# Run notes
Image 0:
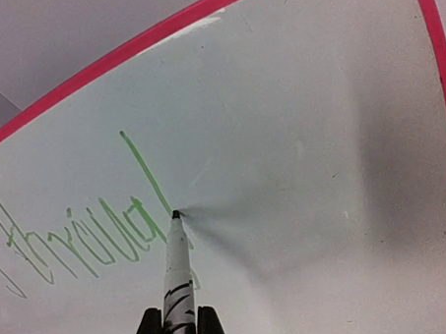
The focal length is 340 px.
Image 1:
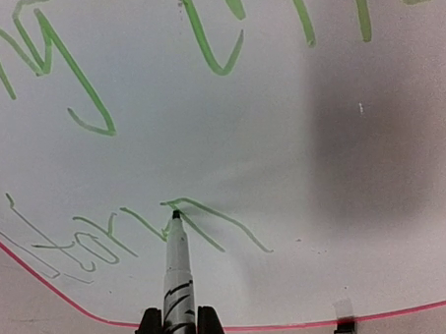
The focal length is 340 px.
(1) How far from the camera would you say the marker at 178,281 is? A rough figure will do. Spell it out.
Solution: Eleven centimetres
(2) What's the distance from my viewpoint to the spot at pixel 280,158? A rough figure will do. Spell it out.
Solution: Twelve centimetres
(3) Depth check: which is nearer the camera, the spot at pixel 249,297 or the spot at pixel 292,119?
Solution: The spot at pixel 292,119
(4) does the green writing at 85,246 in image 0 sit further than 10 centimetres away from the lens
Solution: Yep
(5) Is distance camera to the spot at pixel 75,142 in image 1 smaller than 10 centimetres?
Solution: Nope
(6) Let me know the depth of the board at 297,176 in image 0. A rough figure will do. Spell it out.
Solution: Thirteen centimetres
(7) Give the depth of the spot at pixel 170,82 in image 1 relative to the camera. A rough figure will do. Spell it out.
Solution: Ten centimetres
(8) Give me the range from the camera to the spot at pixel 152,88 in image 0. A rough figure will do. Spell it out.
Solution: Twelve centimetres
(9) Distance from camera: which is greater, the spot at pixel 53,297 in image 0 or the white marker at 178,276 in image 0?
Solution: The spot at pixel 53,297 in image 0
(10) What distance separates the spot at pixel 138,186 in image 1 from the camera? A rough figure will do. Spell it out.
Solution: Fourteen centimetres
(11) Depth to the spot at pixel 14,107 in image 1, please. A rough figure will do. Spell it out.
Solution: Eleven centimetres
